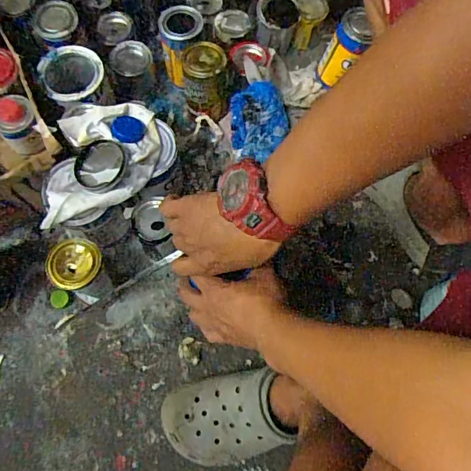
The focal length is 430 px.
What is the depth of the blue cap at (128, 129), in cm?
63.8
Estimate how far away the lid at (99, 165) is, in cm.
61.7
